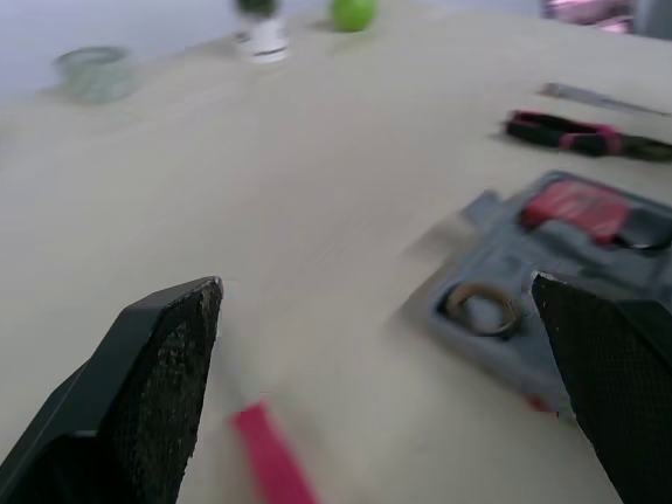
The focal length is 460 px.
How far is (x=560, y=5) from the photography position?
0.970 m

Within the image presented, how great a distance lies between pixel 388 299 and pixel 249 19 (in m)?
0.528

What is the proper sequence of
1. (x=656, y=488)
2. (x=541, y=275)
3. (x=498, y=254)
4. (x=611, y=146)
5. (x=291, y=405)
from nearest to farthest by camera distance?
1. (x=656, y=488)
2. (x=541, y=275)
3. (x=291, y=405)
4. (x=498, y=254)
5. (x=611, y=146)

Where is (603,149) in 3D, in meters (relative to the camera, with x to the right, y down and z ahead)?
(0.238, -0.091, 0.406)

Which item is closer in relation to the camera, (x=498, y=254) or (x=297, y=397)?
(x=297, y=397)

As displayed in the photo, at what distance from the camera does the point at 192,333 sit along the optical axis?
8.6cm

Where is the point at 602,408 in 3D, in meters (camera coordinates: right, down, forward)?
(0.046, 0.027, 0.079)

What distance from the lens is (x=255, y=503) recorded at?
190mm

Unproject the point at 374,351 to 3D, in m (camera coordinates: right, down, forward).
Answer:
(0.021, 0.054, 0.251)

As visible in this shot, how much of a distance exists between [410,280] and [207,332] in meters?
0.209

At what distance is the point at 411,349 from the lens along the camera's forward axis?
0.250 metres

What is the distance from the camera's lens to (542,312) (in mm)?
100

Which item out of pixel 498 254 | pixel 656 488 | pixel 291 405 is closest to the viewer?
pixel 656 488

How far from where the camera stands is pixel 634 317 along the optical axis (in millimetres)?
72

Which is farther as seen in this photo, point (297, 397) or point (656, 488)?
point (297, 397)

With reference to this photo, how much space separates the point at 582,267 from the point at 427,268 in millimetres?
93

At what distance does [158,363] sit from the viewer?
0.069 metres

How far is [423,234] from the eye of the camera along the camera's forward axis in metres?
0.329

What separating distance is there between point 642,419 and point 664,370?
1.0cm

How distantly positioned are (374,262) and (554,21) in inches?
27.11

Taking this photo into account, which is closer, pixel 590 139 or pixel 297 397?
pixel 297 397

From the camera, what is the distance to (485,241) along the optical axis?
0.297m

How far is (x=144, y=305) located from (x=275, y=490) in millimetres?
149
